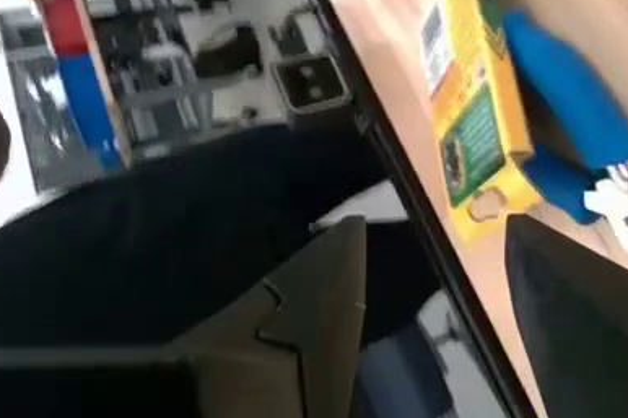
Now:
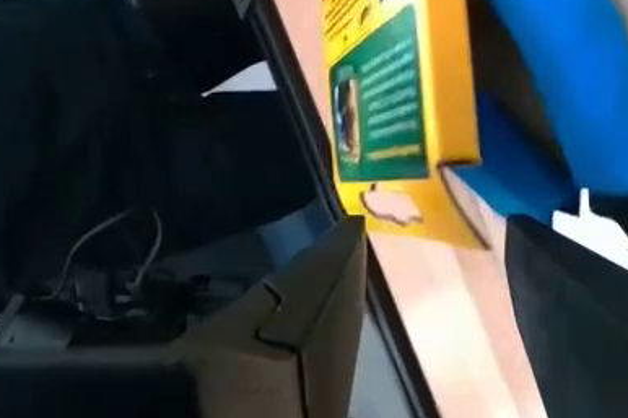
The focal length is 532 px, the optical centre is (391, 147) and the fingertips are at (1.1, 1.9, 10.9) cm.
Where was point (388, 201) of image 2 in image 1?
[485, 202]
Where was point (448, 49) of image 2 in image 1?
[508, 97]
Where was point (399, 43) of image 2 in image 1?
[480, 104]
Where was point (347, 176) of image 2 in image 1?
[457, 199]
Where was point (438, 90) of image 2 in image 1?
[505, 117]
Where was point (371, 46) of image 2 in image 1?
[465, 113]
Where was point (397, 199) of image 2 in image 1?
[490, 196]
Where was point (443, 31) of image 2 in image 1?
[504, 89]
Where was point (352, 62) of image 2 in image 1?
[454, 127]
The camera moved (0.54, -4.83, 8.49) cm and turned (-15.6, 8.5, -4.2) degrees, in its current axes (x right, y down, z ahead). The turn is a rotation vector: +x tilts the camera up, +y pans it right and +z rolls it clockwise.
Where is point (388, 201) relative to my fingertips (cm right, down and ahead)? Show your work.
Match in image 1: (485, 202)
Lens distortion: small
With the camera's turn undone = (485, 202) rotated by (15.6, -8.5, 4.2) degrees = (406, 60)
Parallax in y = 60 − 201 = -141 px
Pixels from centre = 60 − 147 = -87 px
Depth = (focal length × move down − pixels from centre × move ahead) / parallax = (532 × (-4.83) − (-87) × 8.49) / (-141) = (-2569.56 − (-738.63)) / (-141) = -1830.93 / (-141) = 13.0 cm
Right of the camera = (x − centre x) × depth / focal length = (388 − 391) × 13.0 / 532 = -0.1 cm
Down from the camera = (y − centre y) × depth / focal length = (201 − 147) × 13.0 / 532 = 1.3 cm
Offset = (right, down, depth) − fingertips = (-0.1, 1.3, 13.0) − (1.1, 1.9, 10.9) = (-1.2, -0.6, 2.1) cm
Would closing now pinch that exact spot? no
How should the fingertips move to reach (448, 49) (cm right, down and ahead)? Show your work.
Match in image 1: (508, 97)
Lens distortion: small
With the camera's turn undone = (508, 97) rotated by (15.6, -8.5, 4.2) degrees = (441, -48)
Parallax in y = -48 − 49 = -97 px
Pixels from centre = -48 − 147 = -195 px
Depth = (focal length × move down − pixels from centre × move ahead) / parallax = (532 × (-4.83) − (-195) × 8.49) / (-97) = (-2569.56 − (-1655.55)) / (-97) = -914.01 / (-97) = 9.4 cm
Right of the camera = (x − centre x) × depth / focal length = (448 − 391) × 9.4 / 532 = 1.0 cm
Down from the camera = (y − centre y) × depth / focal length = (49 − 147) × 9.4 / 532 = -1.7 cm
Offset = (right, down, depth) − fingertips = (1.0, -1.7, 9.4) − (1.1, 1.9, 10.9) = (-0.1, -3.6, -1.5) cm
Would closing now pinch that exact spot? no
